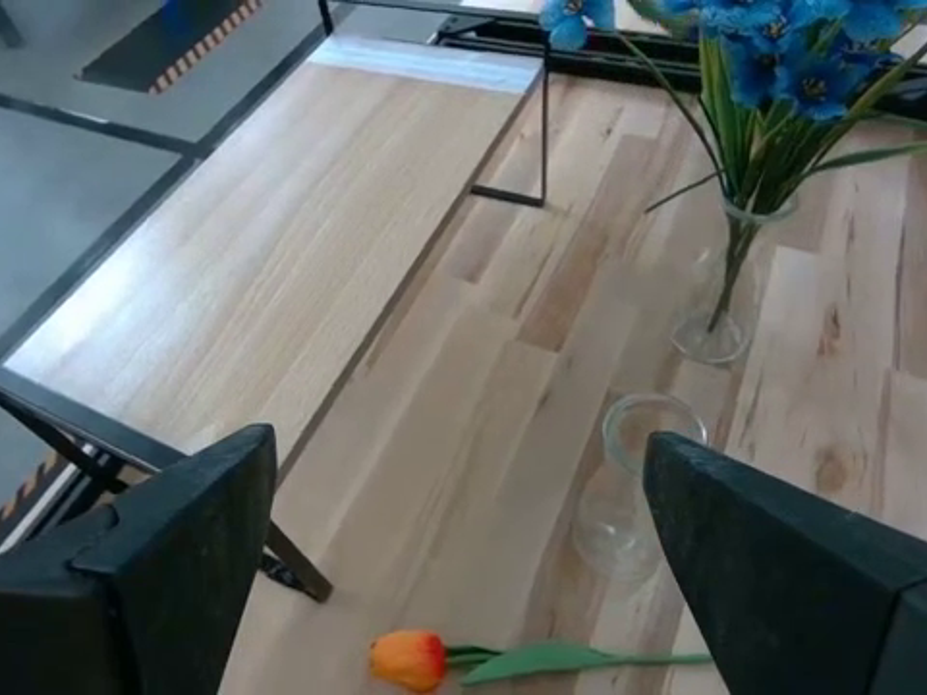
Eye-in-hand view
In this image, the vase at (715, 315) sits on the gripper's right.
The forward distance from the fingertips along the tool axis to the vase at (715, 315) is 37.1 centimetres.
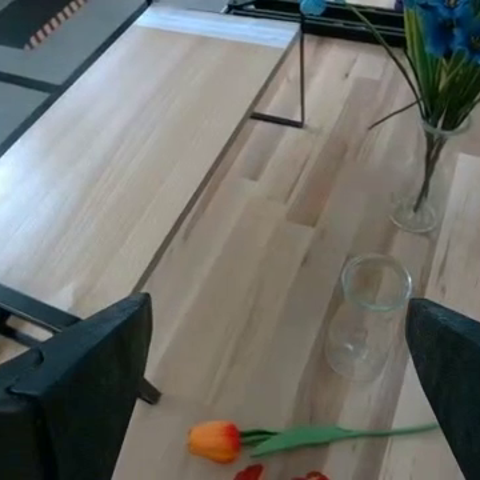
In this image, the vase at (364, 328) sits on the gripper's right.
The forward distance from the fingertips along the tool axis to the vase at (364, 328) is 27.9 centimetres.
